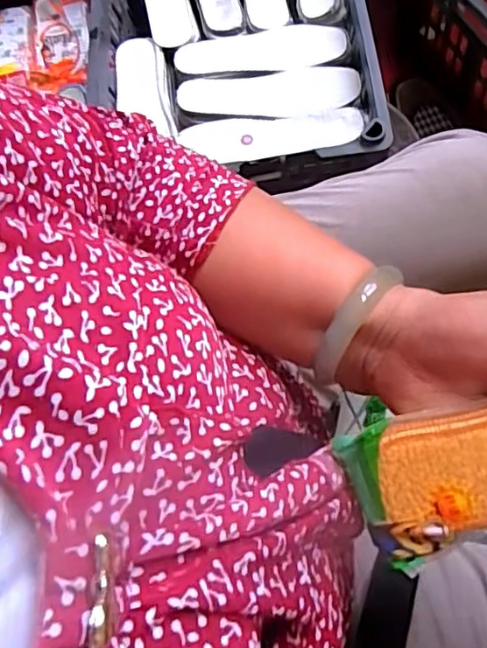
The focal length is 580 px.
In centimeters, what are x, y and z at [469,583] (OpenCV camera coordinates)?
(17.1, 18.3, 48.1)

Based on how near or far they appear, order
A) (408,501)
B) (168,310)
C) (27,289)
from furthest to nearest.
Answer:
(408,501), (168,310), (27,289)

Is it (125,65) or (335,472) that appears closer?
(335,472)

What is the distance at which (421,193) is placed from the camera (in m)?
0.409

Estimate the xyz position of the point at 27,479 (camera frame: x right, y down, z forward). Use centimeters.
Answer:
(-6.3, 4.2, 19.5)

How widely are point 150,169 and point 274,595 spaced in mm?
219

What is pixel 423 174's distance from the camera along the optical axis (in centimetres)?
41.5

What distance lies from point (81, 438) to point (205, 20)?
690 mm

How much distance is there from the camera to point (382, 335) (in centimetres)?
30.5

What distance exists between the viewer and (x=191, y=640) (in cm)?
23.6

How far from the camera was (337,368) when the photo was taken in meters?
0.331

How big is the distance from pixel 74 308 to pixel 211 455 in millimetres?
83

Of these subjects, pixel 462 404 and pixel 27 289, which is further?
pixel 462 404

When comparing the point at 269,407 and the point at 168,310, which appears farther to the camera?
the point at 269,407

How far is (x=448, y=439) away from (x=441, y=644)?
0.740 ft

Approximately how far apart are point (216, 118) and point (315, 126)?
0.125 m

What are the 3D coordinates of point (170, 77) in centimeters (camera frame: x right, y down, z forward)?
(-10.3, -34.8, 76.2)

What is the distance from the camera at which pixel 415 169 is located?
0.422 meters

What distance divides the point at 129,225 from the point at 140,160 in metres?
0.039

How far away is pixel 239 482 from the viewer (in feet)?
0.899

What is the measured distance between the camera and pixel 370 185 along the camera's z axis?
43.1cm

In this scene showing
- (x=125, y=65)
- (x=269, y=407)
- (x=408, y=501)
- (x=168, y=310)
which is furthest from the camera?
(x=125, y=65)

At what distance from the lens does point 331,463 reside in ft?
1.041
